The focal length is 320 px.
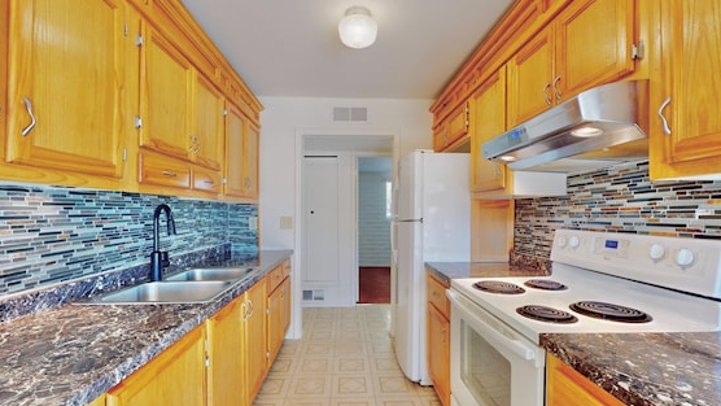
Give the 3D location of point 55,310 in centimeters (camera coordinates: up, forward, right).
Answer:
(-38, 110, -107)

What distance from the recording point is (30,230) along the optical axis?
43.5 inches

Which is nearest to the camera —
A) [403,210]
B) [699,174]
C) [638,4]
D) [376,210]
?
[699,174]

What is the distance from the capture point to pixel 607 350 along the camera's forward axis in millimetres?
774

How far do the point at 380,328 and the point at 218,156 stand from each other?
2324 millimetres

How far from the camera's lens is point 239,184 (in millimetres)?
2418

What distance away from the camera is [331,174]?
13.6 ft

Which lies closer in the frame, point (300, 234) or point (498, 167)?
point (498, 167)

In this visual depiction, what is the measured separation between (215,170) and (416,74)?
5.42ft

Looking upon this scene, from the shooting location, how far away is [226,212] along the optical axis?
2.94 meters

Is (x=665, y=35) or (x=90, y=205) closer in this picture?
(x=665, y=35)

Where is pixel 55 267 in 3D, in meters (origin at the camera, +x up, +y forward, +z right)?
(-0.25, 1.19, -1.15)

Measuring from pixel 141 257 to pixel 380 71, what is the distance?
2.01 m

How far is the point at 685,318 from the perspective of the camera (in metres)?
0.99

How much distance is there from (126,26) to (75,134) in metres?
0.51

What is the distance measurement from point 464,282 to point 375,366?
132cm

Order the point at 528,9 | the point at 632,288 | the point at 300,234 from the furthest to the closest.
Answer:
the point at 300,234, the point at 528,9, the point at 632,288

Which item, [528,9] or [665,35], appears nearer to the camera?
[665,35]

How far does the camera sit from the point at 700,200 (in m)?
1.08

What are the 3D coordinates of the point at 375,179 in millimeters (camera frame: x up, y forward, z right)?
(488, 6907, 317)

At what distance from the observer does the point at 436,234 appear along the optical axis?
217 cm

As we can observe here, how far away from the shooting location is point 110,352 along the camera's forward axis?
78 cm

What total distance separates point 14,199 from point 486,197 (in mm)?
2154
